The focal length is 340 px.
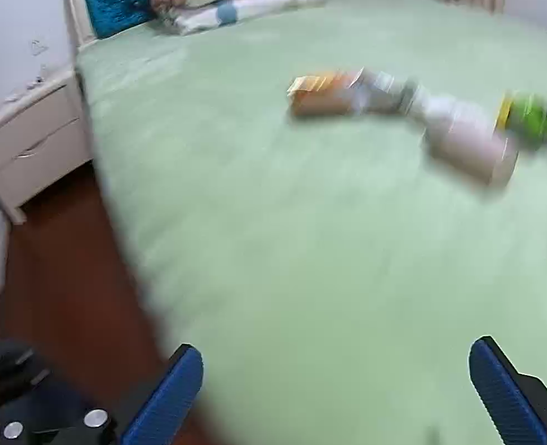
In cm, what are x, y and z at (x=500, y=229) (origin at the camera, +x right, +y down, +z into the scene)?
(16.4, 0.3, 20.9)

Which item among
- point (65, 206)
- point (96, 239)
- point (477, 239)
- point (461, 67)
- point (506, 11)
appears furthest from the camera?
point (506, 11)

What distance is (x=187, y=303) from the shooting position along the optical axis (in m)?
0.221

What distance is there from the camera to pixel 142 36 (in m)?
1.235

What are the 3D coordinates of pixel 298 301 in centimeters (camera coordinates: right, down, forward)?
(1.4, 4.6, 19.6)

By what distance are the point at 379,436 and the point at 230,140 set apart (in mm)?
309

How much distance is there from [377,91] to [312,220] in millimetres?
196

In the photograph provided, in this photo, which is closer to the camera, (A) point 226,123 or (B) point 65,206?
(A) point 226,123

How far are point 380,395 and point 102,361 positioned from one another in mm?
838

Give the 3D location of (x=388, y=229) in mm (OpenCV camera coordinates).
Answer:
(79, 5, 227)

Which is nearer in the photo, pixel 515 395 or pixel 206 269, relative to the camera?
pixel 515 395

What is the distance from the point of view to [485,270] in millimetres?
185

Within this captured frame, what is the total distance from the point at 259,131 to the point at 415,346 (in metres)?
0.278

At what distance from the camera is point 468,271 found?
0.188 meters

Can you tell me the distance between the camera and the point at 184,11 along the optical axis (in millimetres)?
1073

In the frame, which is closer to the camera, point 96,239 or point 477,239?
point 477,239

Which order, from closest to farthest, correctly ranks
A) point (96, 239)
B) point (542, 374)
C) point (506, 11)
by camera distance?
point (542, 374)
point (96, 239)
point (506, 11)

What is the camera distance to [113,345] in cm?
78.8

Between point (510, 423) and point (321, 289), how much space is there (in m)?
0.142

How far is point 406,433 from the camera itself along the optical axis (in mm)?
129

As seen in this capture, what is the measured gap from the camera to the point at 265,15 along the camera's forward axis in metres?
1.162

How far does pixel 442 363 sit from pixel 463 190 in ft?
0.514

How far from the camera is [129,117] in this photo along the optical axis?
494mm
